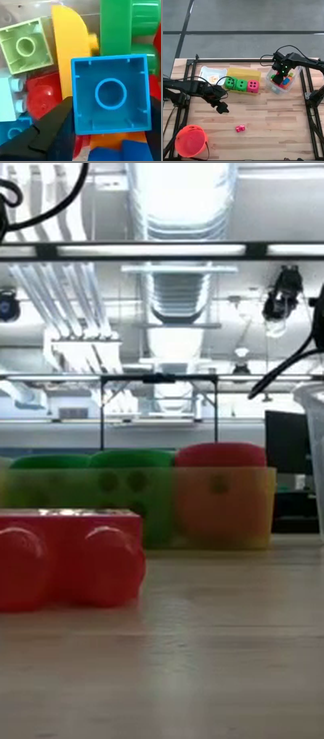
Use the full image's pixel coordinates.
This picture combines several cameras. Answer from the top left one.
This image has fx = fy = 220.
Measured point to point, point (26, 135) and the blue square block seen at (111, 93) are 4 cm apart.
The distance from the camera to the blue square block seen at (111, 93) comes out to 10 cm.
Comparing how far point (109, 119) and point (63, 54) are from the camera, the nearer is point (109, 119).
Between point (88, 103) and point (3, 93), the one lying at greater depth is point (3, 93).
The distance between the lens and point (26, 135) is 7 cm.
The depth of point (32, 106) is 14 cm.
